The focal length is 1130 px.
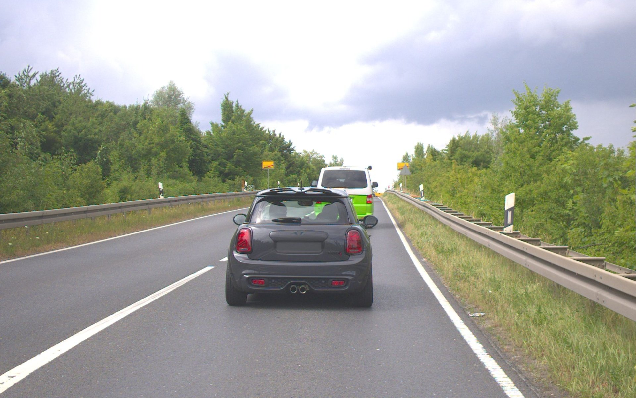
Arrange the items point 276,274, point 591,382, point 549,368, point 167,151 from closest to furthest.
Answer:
point 591,382
point 549,368
point 276,274
point 167,151

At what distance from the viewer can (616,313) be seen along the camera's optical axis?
9105mm

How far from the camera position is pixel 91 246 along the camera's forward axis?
979 inches

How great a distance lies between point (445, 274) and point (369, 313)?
6156 millimetres

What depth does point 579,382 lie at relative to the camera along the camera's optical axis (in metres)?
8.46

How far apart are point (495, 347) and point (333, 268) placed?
2.61m

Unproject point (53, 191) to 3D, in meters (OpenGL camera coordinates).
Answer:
(-7.15, 0.09, -30.90)

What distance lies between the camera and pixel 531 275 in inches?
623

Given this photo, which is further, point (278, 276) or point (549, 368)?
point (278, 276)

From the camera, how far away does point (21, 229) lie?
79.8 feet

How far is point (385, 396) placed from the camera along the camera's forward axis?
26.8 feet

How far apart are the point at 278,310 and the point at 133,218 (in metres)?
22.4

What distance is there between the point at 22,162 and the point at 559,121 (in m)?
15.7

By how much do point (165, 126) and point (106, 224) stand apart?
31.0 metres

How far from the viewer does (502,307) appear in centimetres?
1279

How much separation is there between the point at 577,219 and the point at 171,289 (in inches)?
413

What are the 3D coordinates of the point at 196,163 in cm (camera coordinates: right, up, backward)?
(-706, 186, -6707)

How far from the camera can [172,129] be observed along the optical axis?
2425 inches

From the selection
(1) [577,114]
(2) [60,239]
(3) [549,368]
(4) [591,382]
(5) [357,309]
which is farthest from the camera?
(1) [577,114]

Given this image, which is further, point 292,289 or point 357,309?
point 357,309

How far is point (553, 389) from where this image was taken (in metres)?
8.59

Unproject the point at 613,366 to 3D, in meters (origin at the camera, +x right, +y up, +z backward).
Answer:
(2.22, -1.27, -8.45)

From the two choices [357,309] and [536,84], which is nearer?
[357,309]
